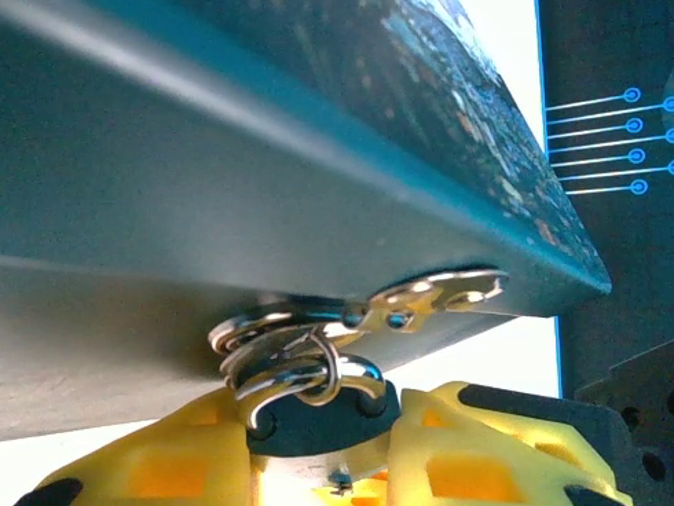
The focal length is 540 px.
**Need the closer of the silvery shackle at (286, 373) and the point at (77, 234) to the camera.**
the point at (77, 234)

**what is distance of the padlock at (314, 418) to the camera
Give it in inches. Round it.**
roughly 3 inches

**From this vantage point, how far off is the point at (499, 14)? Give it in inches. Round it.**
roughly 20 inches

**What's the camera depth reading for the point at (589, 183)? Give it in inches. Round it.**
roughly 26 inches

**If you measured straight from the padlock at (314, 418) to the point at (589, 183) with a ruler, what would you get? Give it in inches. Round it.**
roughly 27 inches

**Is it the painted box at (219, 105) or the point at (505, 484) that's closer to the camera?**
the painted box at (219, 105)

